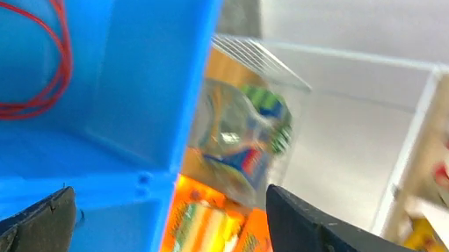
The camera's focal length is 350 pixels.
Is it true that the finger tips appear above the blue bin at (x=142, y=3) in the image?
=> No.
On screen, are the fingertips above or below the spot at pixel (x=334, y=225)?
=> Above.
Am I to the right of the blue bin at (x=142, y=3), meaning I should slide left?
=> Yes.
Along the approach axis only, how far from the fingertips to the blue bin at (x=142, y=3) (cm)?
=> 18.9
